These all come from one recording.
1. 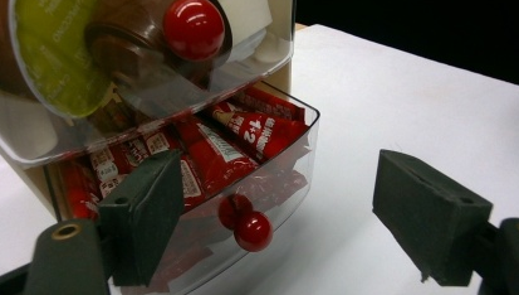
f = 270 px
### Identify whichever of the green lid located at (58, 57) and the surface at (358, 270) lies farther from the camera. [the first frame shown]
The surface at (358, 270)

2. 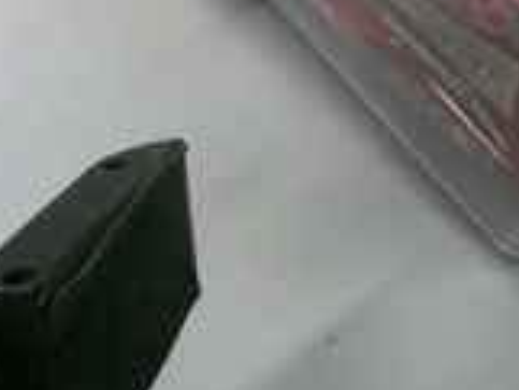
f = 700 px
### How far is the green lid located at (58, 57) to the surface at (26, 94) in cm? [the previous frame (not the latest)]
1.4 cm

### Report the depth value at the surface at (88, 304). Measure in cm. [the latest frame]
7.5 cm

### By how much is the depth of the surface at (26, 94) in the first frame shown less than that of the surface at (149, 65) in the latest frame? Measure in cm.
10.2 cm

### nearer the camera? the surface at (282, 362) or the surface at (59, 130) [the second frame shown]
The surface at (282, 362)

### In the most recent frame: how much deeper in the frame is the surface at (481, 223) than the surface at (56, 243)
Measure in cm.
5.0 cm

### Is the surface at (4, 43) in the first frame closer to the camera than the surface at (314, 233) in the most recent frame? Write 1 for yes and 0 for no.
1

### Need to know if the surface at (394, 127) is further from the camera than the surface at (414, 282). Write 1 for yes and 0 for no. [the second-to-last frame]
1

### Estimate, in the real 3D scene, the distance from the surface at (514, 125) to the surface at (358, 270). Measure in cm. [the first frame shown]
22.3 cm

